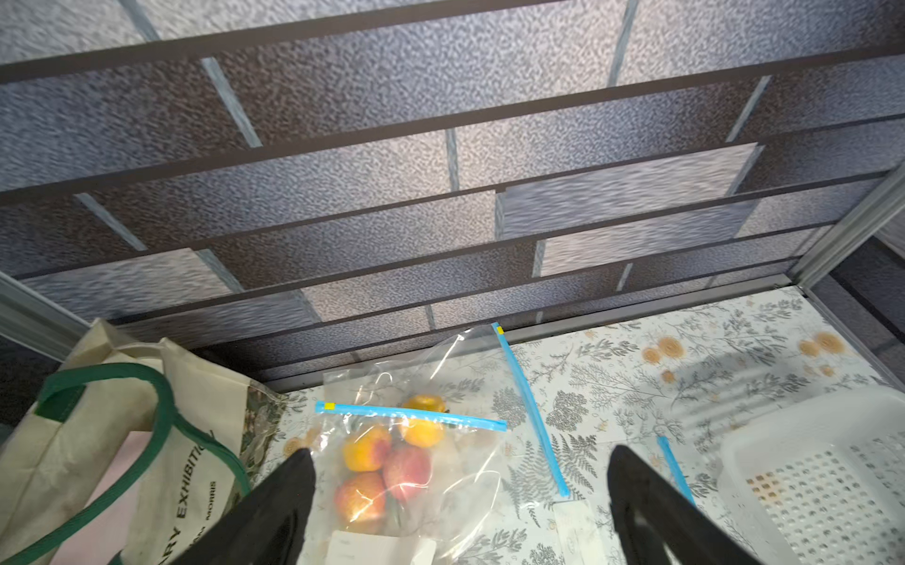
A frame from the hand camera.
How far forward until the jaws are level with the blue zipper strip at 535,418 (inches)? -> 11.2 in
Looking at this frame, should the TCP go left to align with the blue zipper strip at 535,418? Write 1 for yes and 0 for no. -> 0
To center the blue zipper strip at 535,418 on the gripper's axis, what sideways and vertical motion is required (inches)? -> 4.8 in to the right; 12.3 in down
